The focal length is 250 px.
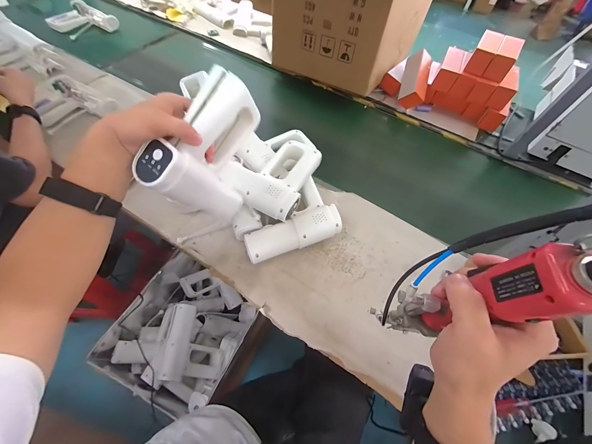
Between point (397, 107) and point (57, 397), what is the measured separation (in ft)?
4.858

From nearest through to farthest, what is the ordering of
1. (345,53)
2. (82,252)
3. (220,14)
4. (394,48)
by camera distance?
(82,252) < (345,53) < (394,48) < (220,14)

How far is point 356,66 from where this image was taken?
0.763 m

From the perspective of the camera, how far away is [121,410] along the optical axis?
904 millimetres

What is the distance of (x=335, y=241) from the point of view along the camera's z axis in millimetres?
581

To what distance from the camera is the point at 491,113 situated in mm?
801

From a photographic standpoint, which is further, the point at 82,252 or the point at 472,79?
the point at 472,79

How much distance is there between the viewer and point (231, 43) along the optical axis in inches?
41.69

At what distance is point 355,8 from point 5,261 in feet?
2.855

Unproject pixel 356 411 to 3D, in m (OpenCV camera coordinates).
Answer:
(0.125, 0.390, 0.519)

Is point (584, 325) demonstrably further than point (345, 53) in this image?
No

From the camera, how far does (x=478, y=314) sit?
0.596 ft

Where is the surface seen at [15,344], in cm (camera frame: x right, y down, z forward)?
(-29.6, 12.9, 26.6)

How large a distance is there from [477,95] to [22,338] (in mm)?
1128

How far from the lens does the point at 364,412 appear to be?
1.696ft

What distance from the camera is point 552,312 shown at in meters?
0.149

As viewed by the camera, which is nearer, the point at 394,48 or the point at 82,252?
the point at 82,252

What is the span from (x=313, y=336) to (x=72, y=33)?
1.471m

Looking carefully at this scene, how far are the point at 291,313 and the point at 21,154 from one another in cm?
73.7

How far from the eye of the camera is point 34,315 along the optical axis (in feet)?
0.920

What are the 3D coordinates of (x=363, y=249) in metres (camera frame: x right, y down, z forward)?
(0.155, 0.064, 0.576)

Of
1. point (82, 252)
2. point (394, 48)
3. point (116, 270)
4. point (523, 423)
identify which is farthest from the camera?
point (116, 270)

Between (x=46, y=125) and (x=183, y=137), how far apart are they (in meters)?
0.710
